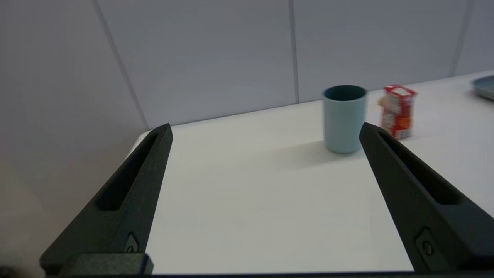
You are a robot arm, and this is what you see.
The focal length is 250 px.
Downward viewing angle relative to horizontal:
30 deg
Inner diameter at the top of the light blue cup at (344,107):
6.9 cm
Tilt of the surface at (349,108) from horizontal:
83 deg
